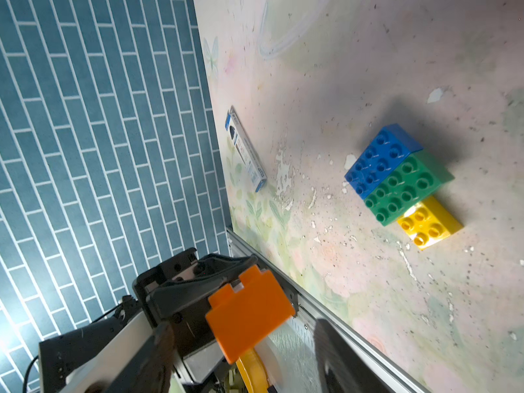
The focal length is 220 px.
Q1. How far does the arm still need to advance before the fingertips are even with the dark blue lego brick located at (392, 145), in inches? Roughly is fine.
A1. Close to 5in.

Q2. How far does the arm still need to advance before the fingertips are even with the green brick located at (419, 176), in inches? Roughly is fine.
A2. Close to 4in.

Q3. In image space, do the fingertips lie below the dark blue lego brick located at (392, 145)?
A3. Yes.

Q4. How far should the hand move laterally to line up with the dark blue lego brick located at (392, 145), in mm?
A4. Should be 134mm right.

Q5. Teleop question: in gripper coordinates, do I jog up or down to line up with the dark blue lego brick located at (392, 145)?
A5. It's up.

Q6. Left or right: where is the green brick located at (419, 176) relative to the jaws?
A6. Should be right.

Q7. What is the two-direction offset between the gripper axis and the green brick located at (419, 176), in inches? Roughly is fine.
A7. The gripper should go 6in right and 1in up.

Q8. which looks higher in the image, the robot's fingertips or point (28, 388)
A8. The robot's fingertips are higher in the image.

